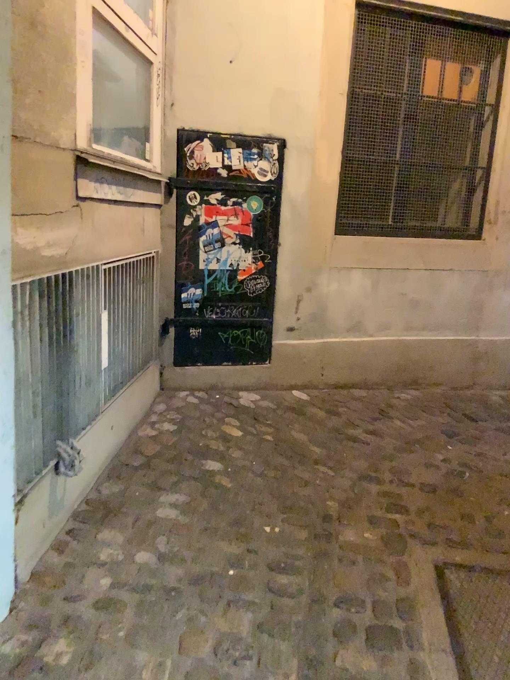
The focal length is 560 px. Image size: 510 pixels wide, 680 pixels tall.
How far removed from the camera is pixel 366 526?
208 centimetres

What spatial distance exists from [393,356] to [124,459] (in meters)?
1.89

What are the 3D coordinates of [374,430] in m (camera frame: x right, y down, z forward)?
(0.63, 0.51, 2.93)

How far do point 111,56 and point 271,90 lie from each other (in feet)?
2.86

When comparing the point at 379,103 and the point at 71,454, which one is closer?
the point at 71,454

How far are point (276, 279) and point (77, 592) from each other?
2010mm

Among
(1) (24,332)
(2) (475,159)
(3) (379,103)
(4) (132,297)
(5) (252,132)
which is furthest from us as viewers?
(2) (475,159)

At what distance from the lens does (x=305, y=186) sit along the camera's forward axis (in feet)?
10.3

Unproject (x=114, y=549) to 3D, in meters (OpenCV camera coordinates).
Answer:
(-0.46, 0.71, 1.84)

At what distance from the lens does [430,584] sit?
1.79 meters

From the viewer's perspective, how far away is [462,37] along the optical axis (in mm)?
3381

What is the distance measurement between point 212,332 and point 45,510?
5.08 ft

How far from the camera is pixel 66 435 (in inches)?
74.8

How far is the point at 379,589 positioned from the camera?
175cm

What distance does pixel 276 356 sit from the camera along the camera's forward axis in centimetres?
332

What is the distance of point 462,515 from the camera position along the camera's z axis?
2176mm

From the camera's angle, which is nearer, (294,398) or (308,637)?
(308,637)

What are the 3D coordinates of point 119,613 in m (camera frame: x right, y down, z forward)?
(-0.38, 0.80, 1.59)

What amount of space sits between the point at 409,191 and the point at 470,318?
3.06 ft

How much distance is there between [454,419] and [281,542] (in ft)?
5.21

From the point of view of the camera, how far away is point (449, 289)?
3.59 metres

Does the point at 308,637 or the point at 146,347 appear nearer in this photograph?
the point at 308,637

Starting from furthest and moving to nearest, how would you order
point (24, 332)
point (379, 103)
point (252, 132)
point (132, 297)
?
point (379, 103)
point (252, 132)
point (132, 297)
point (24, 332)
